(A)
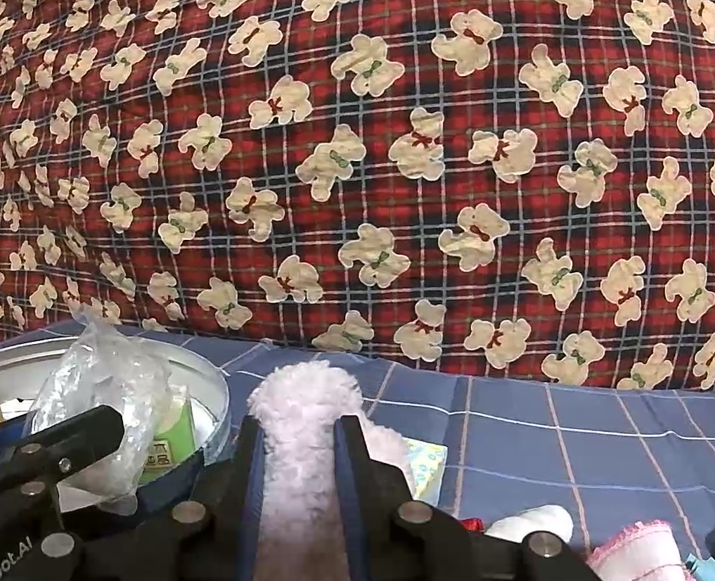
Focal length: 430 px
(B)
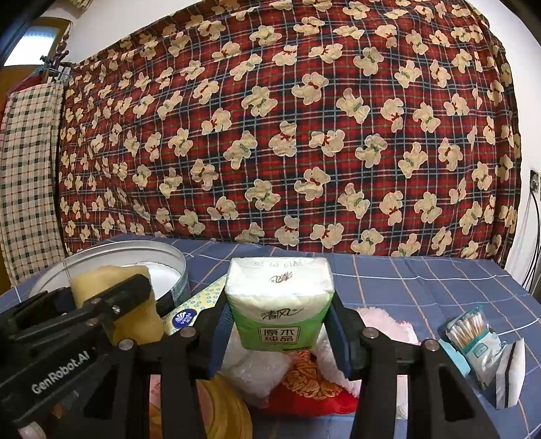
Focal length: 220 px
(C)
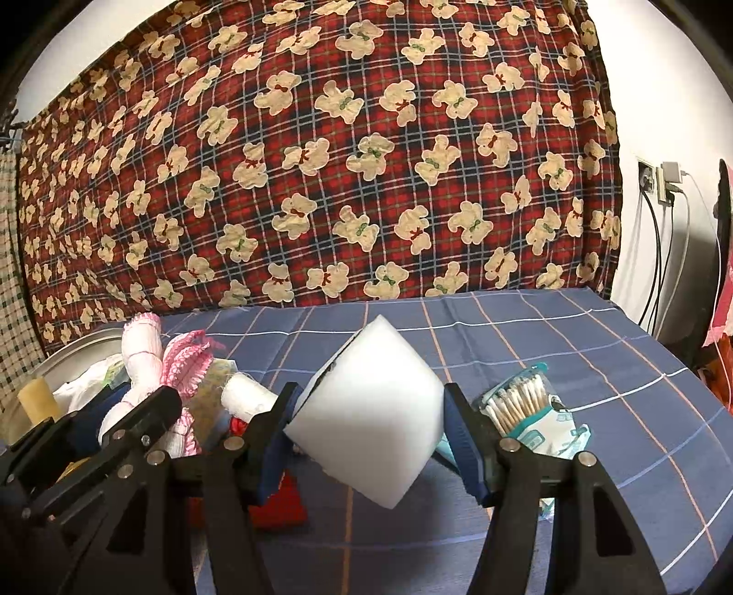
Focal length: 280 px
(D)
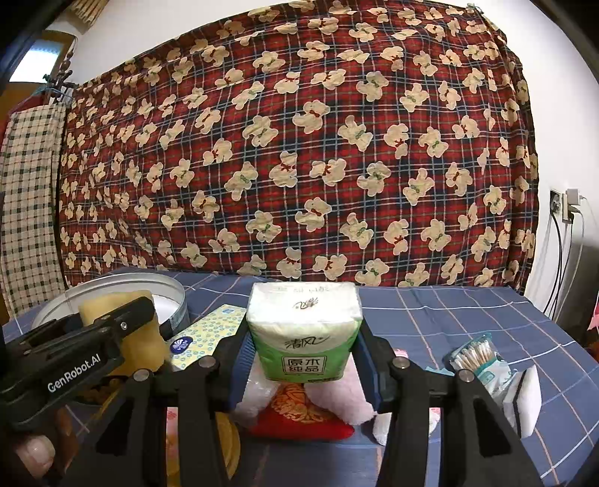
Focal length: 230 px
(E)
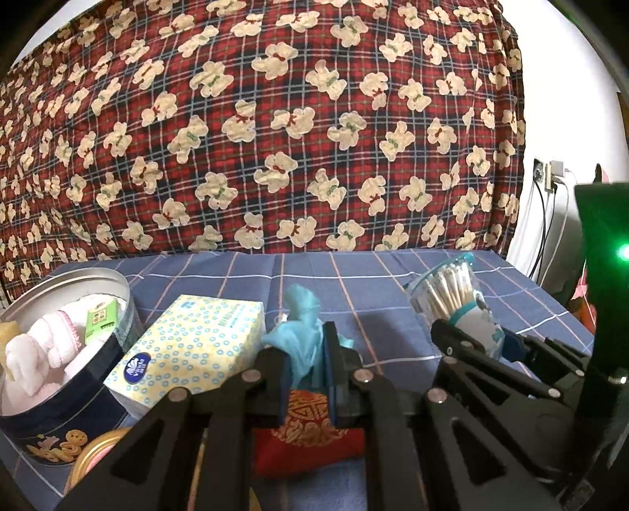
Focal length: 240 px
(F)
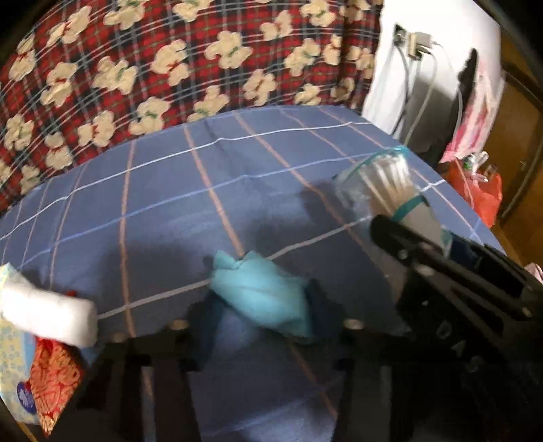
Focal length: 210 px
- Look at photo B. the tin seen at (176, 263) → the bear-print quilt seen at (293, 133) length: 33 centimetres.
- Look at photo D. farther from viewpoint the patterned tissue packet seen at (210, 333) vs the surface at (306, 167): The surface at (306, 167).
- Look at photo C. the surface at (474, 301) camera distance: 43 centimetres.
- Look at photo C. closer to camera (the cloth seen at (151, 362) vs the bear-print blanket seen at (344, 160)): The cloth.
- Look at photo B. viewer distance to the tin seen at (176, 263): 32 centimetres.
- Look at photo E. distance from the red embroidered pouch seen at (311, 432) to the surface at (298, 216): 38 centimetres.
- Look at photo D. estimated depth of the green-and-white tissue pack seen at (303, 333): 9 centimetres.
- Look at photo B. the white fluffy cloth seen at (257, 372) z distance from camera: 12 centimetres.
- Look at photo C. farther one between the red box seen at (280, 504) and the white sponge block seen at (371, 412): The red box.
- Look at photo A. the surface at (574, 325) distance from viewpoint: 45 centimetres.
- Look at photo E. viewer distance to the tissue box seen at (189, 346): 15 centimetres.
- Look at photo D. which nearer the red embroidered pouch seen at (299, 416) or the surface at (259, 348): The surface at (259, 348).
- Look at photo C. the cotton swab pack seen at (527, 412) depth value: 18 centimetres.
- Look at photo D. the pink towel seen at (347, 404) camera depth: 15 centimetres.
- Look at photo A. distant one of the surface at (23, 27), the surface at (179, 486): The surface at (23, 27).
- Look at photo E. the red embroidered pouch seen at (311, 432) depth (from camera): 12 centimetres.
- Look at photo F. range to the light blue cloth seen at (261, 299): 11 centimetres.
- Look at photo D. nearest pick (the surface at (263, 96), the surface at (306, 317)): The surface at (306, 317).
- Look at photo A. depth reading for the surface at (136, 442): 15 centimetres.
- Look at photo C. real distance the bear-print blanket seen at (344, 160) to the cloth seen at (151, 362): 37 centimetres.
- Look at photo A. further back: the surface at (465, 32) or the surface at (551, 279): The surface at (551, 279).
